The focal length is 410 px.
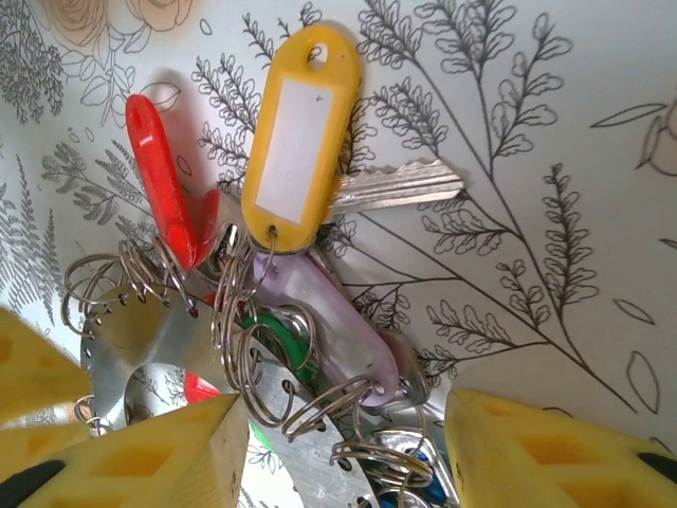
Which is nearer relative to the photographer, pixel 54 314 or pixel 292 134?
pixel 292 134

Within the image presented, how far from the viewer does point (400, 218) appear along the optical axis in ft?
0.288

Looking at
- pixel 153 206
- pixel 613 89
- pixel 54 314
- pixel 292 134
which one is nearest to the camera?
pixel 613 89

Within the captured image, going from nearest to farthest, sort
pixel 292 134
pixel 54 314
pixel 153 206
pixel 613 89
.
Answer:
pixel 613 89 < pixel 292 134 < pixel 153 206 < pixel 54 314

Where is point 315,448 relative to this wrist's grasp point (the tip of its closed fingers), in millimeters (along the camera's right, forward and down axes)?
(-8, 10, 13)

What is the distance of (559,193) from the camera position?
0.233 feet

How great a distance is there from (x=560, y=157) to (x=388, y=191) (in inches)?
1.27

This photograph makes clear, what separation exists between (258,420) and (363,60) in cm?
9.2

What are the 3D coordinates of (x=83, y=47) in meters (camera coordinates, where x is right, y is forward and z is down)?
(-0.082, 0.129, -0.065)

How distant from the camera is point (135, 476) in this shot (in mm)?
61

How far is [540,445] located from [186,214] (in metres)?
0.096

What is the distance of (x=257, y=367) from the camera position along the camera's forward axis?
0.105 meters

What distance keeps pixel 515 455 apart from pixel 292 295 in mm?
63

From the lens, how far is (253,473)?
140 millimetres

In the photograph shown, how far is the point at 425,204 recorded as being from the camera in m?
0.084

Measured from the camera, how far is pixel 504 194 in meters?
0.076

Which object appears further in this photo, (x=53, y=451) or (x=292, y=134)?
(x=53, y=451)

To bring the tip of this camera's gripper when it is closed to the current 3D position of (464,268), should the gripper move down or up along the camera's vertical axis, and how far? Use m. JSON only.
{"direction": "up", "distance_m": 0.033}

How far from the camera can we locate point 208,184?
11.5 cm

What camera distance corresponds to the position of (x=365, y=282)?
0.317 ft

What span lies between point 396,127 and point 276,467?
11.1 centimetres

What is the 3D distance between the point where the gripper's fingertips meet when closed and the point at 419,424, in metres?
0.019

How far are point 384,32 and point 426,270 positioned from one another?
0.158ft

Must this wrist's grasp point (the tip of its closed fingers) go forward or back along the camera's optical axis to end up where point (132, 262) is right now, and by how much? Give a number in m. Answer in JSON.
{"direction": "forward", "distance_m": 0.041}

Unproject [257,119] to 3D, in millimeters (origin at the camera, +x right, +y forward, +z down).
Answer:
(-21, 101, -33)

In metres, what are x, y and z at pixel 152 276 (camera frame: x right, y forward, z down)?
(-0.056, 0.123, 0.007)

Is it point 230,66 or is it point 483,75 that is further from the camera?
point 230,66
